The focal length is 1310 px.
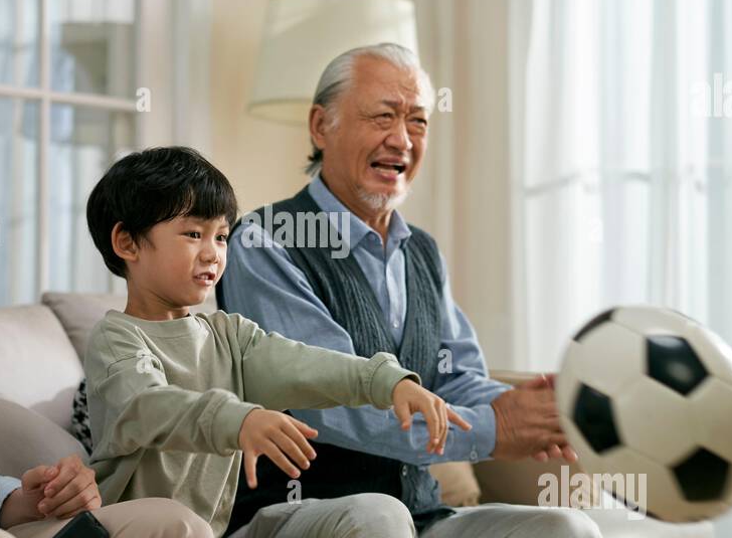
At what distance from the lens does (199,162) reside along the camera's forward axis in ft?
5.90

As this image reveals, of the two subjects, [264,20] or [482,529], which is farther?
[264,20]

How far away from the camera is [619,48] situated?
3602 millimetres

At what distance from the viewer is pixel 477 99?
3.84 m

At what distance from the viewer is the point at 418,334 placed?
2.18 meters

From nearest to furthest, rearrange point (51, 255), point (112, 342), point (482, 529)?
point (112, 342), point (482, 529), point (51, 255)

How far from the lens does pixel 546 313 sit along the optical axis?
370cm

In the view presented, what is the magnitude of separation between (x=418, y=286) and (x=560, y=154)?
5.15 feet

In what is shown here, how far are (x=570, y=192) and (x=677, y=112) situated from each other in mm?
370

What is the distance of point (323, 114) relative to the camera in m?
2.28

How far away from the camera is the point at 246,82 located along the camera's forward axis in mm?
3807

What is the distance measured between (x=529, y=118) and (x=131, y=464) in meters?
2.29

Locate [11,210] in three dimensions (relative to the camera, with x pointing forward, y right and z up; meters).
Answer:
(3.20, -0.88, 0.14)

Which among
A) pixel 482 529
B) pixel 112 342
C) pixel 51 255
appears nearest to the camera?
pixel 112 342

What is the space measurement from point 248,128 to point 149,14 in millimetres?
465

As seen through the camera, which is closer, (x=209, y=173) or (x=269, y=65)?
(x=209, y=173)

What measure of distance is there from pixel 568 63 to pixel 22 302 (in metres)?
1.63

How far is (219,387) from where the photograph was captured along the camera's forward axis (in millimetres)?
1754

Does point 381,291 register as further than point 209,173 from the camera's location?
Yes

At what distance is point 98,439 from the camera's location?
5.73 ft

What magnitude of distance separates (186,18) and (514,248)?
3.70 ft

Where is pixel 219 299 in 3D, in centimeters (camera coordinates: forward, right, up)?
(209, -23, -5)

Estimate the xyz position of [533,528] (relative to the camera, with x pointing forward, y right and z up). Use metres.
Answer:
(1.98, 0.25, -0.39)
